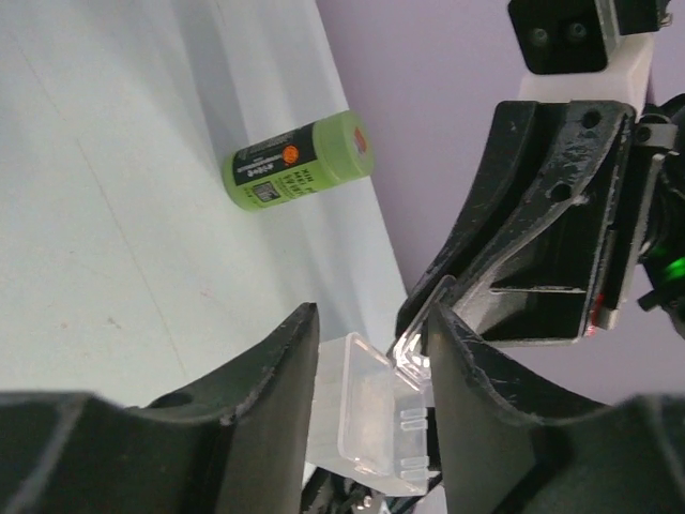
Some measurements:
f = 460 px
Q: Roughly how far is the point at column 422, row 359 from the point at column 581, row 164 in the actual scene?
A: Around 9.6 cm
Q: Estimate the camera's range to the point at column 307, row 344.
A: Around 11.7 cm
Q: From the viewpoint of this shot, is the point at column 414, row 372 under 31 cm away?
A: Yes
